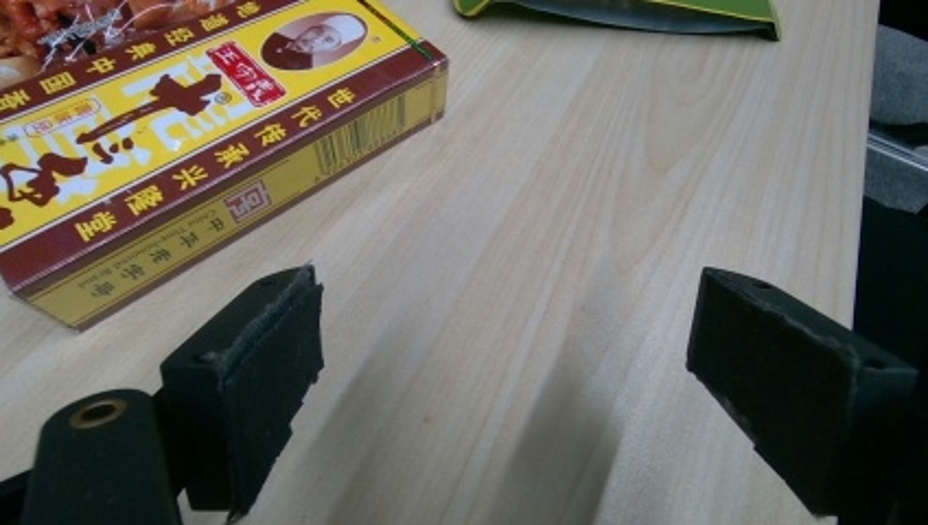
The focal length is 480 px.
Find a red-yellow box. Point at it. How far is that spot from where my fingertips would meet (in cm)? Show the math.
Where the fingertips would meet: pixel (504, 294), depth ≈ 11.4 cm
Red-yellow box: pixel (198, 141), depth ≈ 11.8 cm
Forward = object depth - fingertip depth = 11.8 - 11.4 = 0.4 cm
Right of the fingertips ≈ -7.6 cm
Down from the fingertips ≈ -3.8 cm
Total distance = √(forward² + right² + down²) = √(0.4² + (-7.6)² + (-3.8)²) = 8.5 cm
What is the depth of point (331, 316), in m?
0.125
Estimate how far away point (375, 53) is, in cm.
13.9
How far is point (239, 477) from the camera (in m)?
0.064
